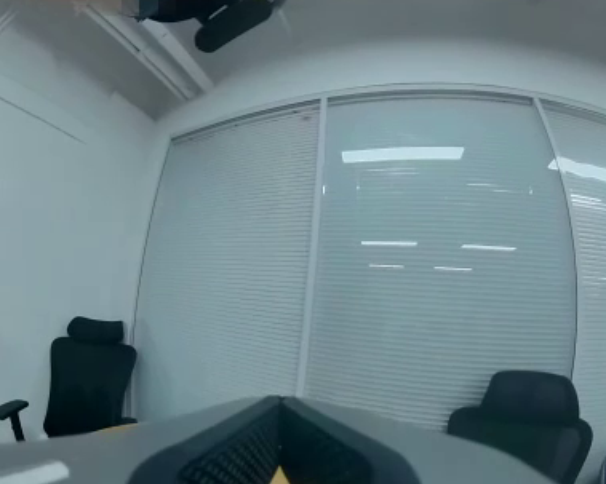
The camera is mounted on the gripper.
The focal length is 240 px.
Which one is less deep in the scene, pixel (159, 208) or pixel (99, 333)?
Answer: That would be pixel (99, 333).
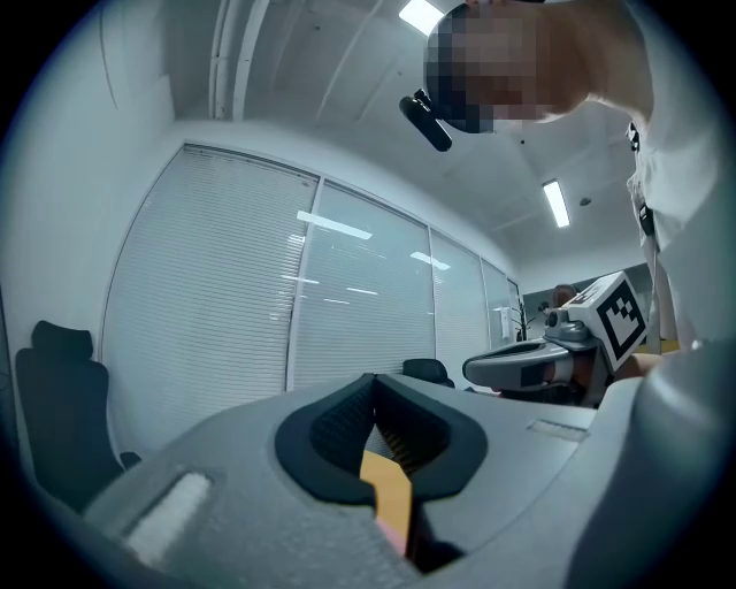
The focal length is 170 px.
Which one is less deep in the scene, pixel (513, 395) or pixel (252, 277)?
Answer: That would be pixel (513, 395).
